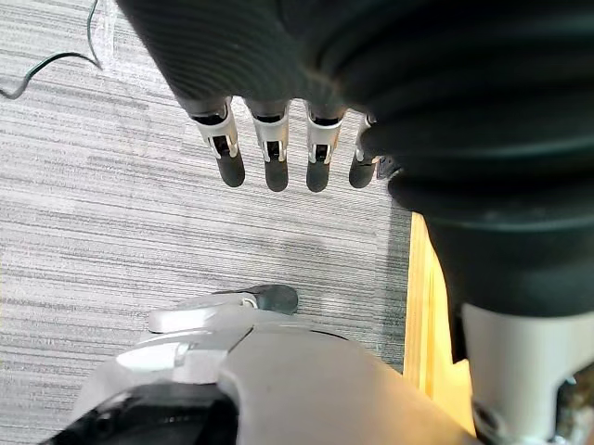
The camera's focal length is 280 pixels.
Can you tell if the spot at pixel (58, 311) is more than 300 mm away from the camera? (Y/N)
Y.
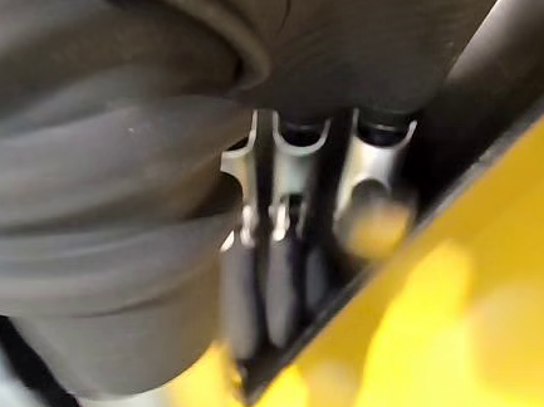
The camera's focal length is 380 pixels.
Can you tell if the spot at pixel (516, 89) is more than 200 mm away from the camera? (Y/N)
N.
